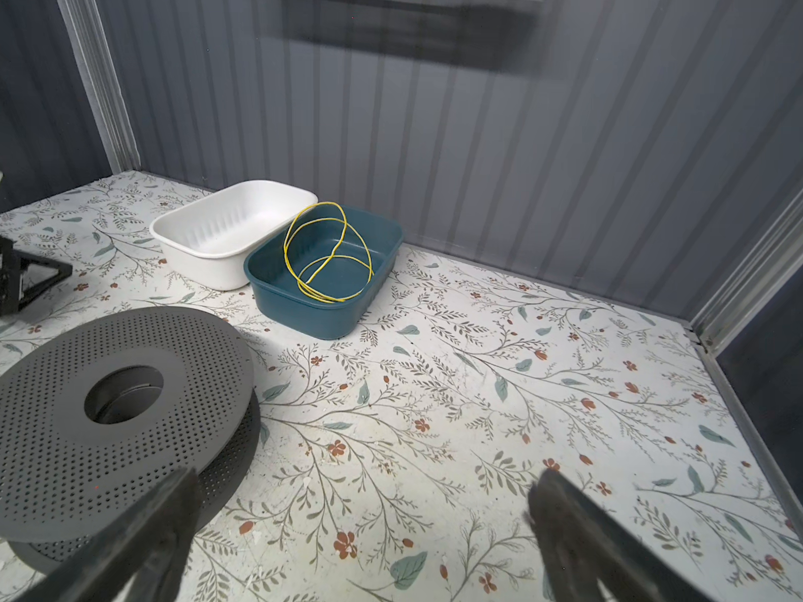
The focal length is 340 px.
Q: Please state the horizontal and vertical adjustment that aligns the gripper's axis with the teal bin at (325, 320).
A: Aligning the claw with the teal bin at (325, 320) in the gripper's own frame takes 0.045 m to the left and 0.120 m down.
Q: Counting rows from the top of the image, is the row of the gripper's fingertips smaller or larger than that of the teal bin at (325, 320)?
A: The row number is larger for the gripper's fingertips.
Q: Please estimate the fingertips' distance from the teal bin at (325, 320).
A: The fingertips are 0.311 m from the teal bin at (325, 320).
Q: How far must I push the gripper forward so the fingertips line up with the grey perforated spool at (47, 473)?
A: Around 0.091 m to go.
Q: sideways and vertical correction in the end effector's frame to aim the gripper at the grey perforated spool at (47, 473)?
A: In the end effector's frame, pointing the fingers straight at the grey perforated spool at (47, 473) calls for a shift of 0.208 m to the left and 0.113 m down.
